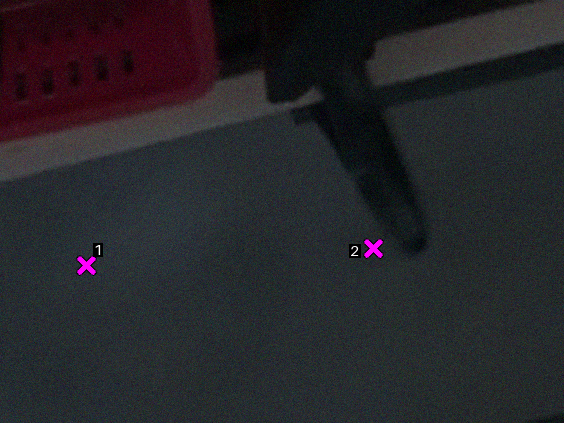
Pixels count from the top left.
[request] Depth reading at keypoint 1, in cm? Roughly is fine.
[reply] approximately 117 cm
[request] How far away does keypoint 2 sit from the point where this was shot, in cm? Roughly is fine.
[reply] approximately 128 cm
